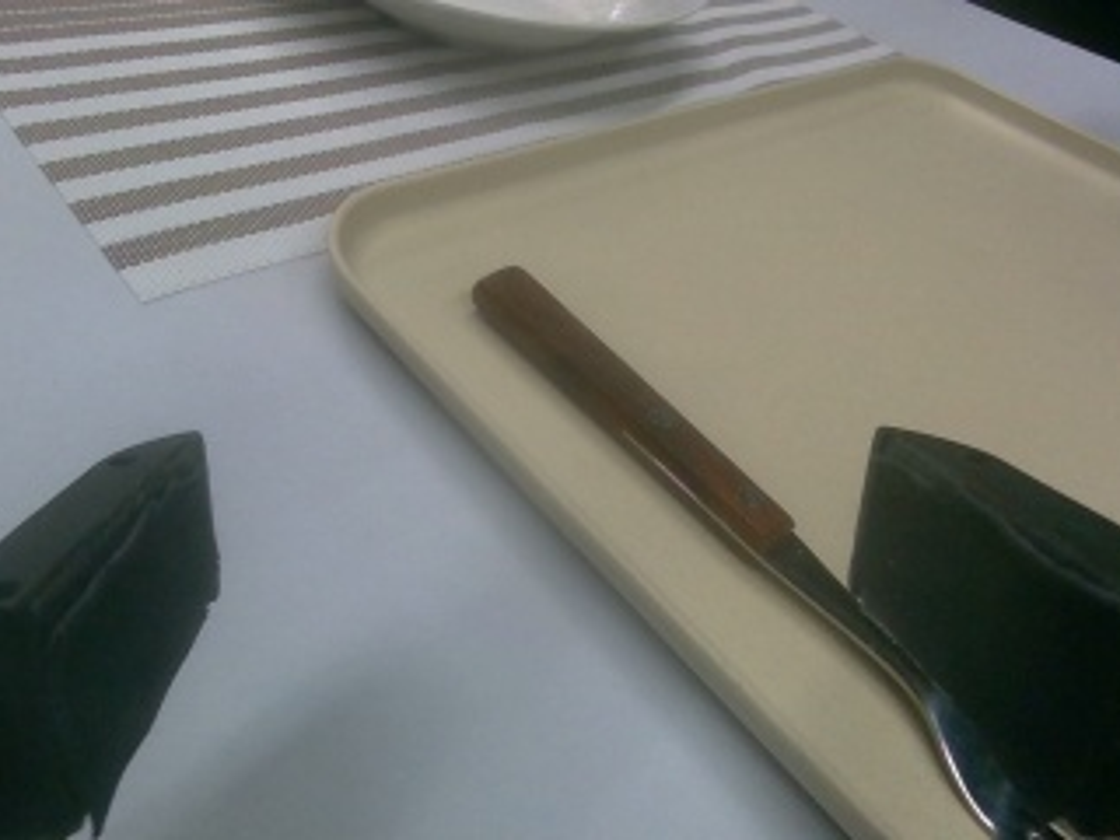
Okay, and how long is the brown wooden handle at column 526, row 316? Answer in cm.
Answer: 9.9
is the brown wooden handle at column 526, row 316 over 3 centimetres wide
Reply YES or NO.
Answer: NO.
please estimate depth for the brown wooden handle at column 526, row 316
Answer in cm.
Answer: 19.9
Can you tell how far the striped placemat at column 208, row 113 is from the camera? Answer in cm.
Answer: 26.0
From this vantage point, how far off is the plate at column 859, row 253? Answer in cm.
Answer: 27.3
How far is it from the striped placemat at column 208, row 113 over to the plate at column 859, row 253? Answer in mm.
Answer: 235
